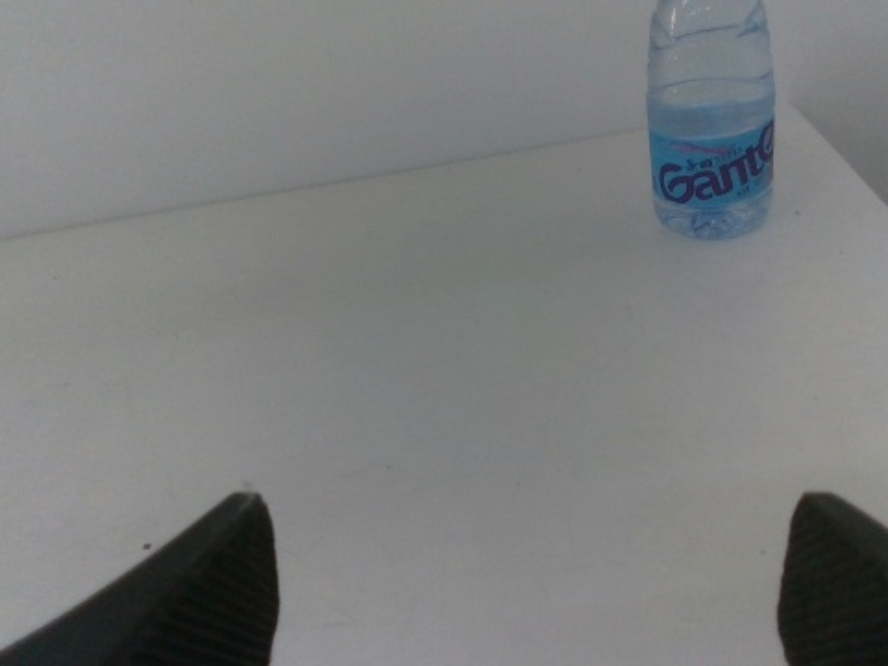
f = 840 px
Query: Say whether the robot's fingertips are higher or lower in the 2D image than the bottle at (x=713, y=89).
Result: lower
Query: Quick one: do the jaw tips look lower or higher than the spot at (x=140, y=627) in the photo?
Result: higher
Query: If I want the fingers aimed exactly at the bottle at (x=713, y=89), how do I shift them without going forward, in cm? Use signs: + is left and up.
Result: [-10.6, 3.9]
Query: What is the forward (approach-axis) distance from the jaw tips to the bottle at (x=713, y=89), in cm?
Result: 33.5
